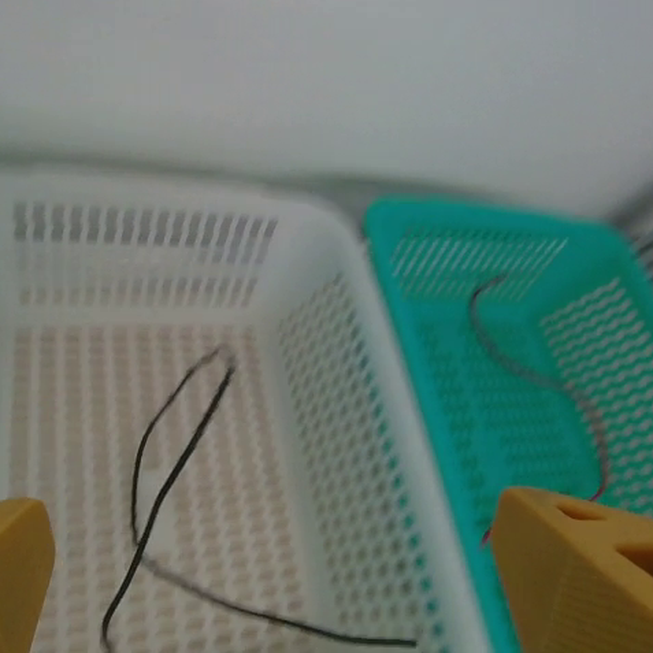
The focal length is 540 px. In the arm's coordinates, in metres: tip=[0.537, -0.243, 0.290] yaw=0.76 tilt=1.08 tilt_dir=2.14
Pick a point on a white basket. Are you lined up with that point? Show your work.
White basket: at (51, 303)
Going straight down, the gripper lands at: (115, 626)
Error right in the image ≈ -0.074 m
Error up in the image ≈ 0.188 m
Image right, in the arm's axes = (cos(yaw), sin(yaw)) = (cos(0.76), sin(0.76)) = (0.725, 0.689)
Image up, in the arm's axes = (-sin(yaw), cos(yaw)) = (-0.689, 0.725)
Move = error right × image right + error up × image up = -0.074 × (0.725, 0.689) + 0.188 × (-0.689, 0.725) = (-0.183, 0.085) m
Goal = tip + move = (0.537, -0.243) + (-0.183, 0.085) = (0.354, -0.158) m
Length of the move = √((-0.183)² + 0.085²) = 0.202 m
Lined up (within 0.02 m)? 0.202 ≥ 0.02, so no
